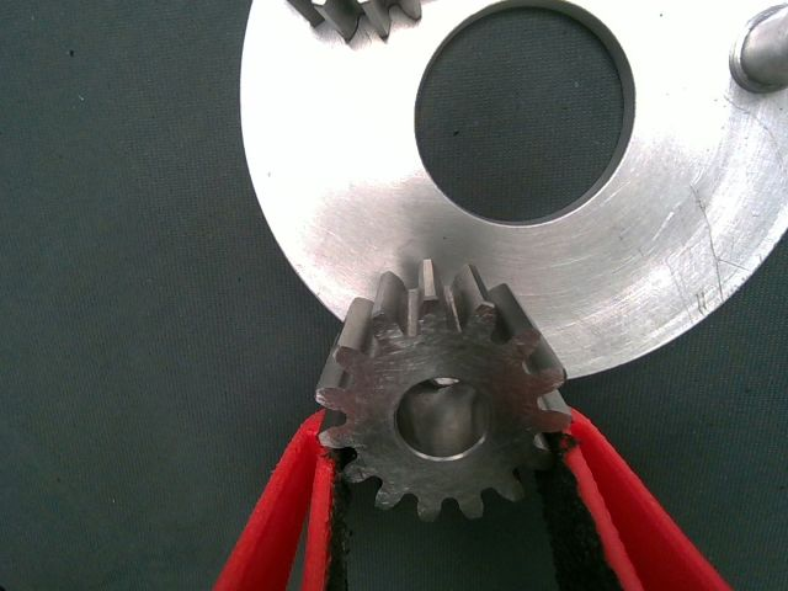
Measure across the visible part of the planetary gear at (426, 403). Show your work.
Actual span ≈ 3.6 cm
Endpoints: (354, 453), (535, 329)
Span in pixels = sqrt((535 - 354)^2 + (453 - 329)^2) = 219 px
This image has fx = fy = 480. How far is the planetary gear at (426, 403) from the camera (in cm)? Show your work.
Distance from the camera = focal length * actual span / span in pixels = 480 * 3.6 / 219 = 7.9 cm
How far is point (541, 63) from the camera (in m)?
0.110
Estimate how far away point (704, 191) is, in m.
0.110
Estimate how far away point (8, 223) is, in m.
0.133
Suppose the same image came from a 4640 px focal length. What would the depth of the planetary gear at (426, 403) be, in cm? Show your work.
Distance from the camera = focal length * actual span / span in pixels = 4640 * 3.6 / 219 = 76.3 cm
